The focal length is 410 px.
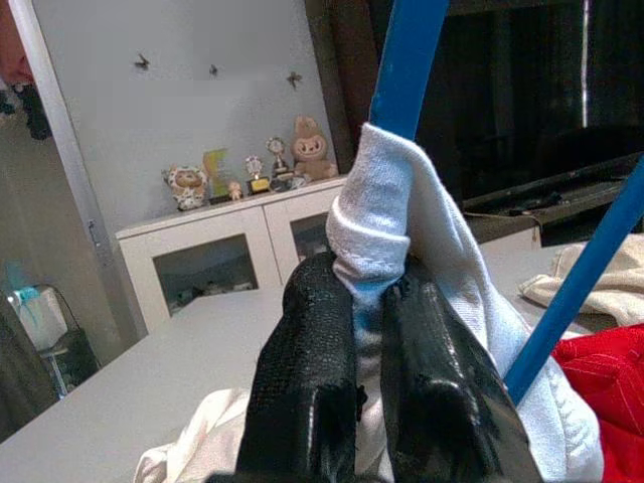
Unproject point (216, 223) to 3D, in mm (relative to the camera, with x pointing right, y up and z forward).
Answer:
(-279, 45, 1048)

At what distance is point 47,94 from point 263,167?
67.4 cm

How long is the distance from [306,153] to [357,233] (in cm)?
134.0

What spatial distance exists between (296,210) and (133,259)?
42.8 cm

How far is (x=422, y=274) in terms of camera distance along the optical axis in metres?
0.08

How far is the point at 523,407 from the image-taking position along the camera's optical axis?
0.10 meters

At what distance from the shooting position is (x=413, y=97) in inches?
2.91

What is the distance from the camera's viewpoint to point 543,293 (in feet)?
1.69

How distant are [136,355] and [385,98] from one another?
0.74 meters

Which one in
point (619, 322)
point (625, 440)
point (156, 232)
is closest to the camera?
point (625, 440)

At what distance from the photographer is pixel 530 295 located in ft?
1.75

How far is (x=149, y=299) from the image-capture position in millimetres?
1023

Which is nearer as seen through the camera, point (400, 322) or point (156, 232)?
point (400, 322)

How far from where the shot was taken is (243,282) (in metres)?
1.13

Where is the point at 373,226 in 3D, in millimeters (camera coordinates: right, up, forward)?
(9, 3, 76)

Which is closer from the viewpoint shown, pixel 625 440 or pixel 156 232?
pixel 625 440

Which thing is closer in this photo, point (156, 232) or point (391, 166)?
point (391, 166)

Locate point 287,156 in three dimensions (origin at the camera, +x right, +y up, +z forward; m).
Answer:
(-0.132, 0.295, 1.415)

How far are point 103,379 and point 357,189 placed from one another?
69.4 cm

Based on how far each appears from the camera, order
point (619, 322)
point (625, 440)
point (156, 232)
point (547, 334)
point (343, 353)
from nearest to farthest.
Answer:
1. point (343, 353)
2. point (547, 334)
3. point (625, 440)
4. point (619, 322)
5. point (156, 232)

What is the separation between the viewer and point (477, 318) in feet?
0.29

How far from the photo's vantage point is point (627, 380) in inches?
9.00
